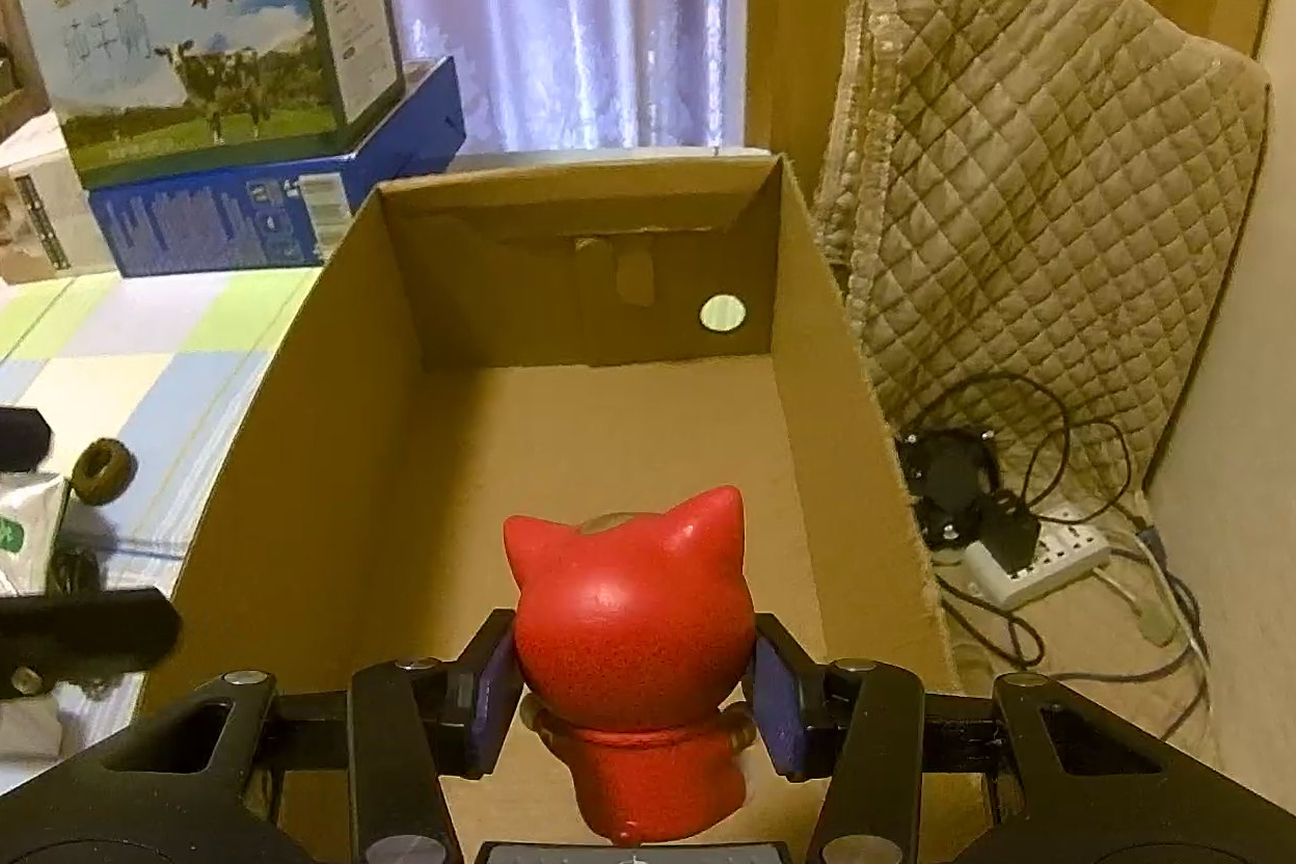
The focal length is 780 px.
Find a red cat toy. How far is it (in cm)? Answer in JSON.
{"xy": [637, 618], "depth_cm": 11.8}
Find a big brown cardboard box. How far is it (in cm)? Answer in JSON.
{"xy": [498, 347], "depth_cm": 44.6}
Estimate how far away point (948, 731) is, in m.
0.083
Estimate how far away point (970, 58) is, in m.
0.522
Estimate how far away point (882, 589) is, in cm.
22.7
